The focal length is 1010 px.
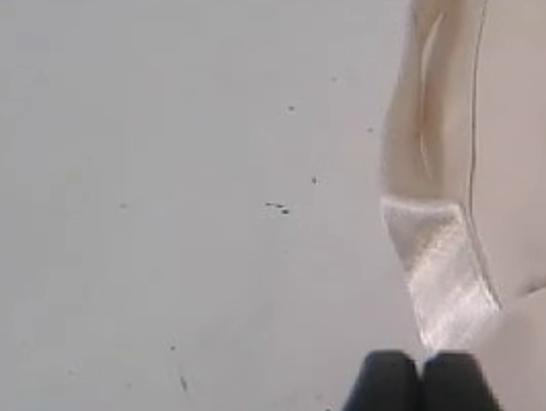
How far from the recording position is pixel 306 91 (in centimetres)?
37.4

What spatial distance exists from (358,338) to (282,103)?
4.28 inches

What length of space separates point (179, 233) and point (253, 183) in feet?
0.099

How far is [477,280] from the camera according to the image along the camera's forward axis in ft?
0.880

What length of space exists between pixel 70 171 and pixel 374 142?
106mm

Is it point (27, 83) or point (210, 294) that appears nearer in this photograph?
point (210, 294)

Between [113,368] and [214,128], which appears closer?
[113,368]

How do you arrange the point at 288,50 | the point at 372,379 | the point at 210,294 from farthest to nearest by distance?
the point at 288,50
the point at 210,294
the point at 372,379

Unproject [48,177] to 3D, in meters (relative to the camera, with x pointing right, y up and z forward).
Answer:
(-0.076, 0.010, 0.363)

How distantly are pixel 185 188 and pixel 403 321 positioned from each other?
9.4 cm

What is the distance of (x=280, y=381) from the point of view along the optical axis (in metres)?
0.293

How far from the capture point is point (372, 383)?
10.4 cm

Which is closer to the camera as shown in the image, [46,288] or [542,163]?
[542,163]

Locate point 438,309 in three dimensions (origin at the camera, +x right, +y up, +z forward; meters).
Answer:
(0.047, -0.030, 0.286)

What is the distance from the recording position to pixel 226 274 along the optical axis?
12.67 inches

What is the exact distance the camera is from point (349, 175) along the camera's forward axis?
13.45 inches

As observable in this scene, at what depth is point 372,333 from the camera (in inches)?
11.71

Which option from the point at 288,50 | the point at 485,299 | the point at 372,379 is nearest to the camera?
the point at 372,379

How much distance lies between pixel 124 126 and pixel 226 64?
47mm

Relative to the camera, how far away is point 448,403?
100 mm

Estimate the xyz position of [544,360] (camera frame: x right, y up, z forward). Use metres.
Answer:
(0.066, -0.038, 0.241)

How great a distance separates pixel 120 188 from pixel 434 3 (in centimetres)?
12.7

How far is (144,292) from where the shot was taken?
0.322 meters
